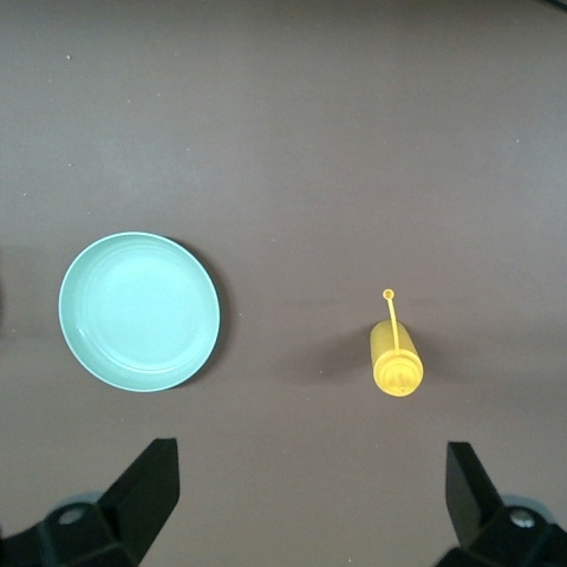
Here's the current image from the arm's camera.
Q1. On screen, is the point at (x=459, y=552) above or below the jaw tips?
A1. below

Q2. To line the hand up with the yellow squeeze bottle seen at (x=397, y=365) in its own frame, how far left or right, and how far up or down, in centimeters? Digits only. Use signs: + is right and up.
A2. +6.1, -4.6

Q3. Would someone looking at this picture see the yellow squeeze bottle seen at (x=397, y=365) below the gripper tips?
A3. no

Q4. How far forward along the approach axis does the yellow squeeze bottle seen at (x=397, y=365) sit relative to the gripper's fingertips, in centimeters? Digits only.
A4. 26.1

